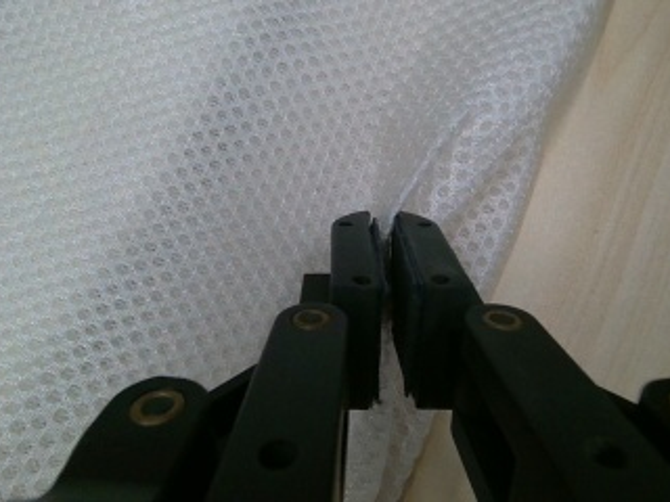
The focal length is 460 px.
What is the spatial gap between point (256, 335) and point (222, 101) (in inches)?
2.53

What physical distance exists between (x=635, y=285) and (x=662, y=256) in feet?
0.035

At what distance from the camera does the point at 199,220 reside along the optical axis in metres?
0.106

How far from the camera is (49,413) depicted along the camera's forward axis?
0.325ft

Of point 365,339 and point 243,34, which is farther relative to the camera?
point 243,34

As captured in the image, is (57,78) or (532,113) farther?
(57,78)

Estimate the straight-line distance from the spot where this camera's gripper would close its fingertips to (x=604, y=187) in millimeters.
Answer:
59

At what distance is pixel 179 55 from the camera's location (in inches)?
4.85

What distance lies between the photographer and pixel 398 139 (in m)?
0.107

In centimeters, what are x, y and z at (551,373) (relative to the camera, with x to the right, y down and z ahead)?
(2.9, 1.7, 6.0)

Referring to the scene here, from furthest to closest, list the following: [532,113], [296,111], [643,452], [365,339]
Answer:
1. [296,111]
2. [532,113]
3. [365,339]
4. [643,452]

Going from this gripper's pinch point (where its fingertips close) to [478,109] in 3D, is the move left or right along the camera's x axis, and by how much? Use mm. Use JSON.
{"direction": "right", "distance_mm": 20}

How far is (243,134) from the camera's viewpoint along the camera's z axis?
0.119 metres

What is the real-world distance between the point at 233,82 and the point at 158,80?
0.066ft

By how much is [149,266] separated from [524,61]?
0.337ft

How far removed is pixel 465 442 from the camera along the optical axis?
7.2 cm

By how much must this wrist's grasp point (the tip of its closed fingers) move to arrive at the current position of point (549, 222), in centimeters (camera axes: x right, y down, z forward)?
(4.1, -0.9, 0.3)

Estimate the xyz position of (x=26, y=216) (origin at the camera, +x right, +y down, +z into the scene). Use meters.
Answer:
(-0.081, -0.009, 0.121)

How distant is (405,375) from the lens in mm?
84

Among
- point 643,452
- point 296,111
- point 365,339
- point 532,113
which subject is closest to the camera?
point 643,452

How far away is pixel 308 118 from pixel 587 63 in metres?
0.077

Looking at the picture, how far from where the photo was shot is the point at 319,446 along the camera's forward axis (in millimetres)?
51

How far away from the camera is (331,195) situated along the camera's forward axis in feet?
0.346

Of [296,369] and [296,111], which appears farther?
[296,111]

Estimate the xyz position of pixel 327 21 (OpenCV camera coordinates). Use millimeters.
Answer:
(-2, -63, 125)

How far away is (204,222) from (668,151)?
4.72 inches

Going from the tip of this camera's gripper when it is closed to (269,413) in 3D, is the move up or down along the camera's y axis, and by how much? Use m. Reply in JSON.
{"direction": "down", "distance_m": 0.018}
